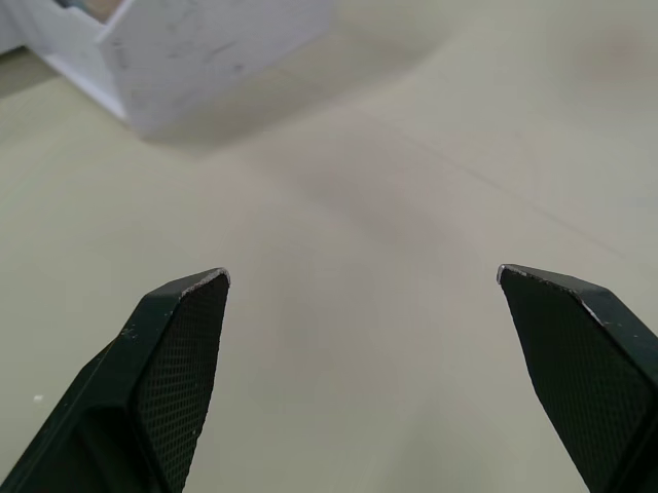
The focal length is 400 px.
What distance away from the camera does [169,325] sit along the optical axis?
6.7cm

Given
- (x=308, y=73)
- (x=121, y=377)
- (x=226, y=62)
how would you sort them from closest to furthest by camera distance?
1. (x=121, y=377)
2. (x=226, y=62)
3. (x=308, y=73)

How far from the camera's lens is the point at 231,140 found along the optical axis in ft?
0.89

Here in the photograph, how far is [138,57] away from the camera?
221mm

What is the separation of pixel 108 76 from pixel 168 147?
53mm

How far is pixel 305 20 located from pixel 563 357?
31.7cm

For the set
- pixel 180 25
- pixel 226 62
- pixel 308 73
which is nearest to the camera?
pixel 180 25

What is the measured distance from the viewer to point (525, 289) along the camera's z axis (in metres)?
0.09

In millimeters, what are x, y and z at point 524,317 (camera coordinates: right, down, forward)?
(43, 17, 91)

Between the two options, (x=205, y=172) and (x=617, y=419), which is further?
(x=205, y=172)

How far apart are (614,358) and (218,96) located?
0.29 meters

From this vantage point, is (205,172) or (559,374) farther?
(205,172)

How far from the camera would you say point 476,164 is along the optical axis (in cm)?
27.4

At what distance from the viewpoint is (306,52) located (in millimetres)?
332

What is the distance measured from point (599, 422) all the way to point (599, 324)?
0.02m

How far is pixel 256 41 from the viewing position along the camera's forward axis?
286 millimetres

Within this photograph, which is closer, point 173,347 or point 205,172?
point 173,347

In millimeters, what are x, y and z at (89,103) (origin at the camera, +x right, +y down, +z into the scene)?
(-168, -97, 278)

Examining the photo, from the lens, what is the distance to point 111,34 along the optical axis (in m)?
0.20

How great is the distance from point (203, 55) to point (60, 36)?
0.297 ft

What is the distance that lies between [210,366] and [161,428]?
23mm

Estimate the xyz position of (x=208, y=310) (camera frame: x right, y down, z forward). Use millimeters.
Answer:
(-26, 14, 86)

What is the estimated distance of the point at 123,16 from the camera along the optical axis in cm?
20.2
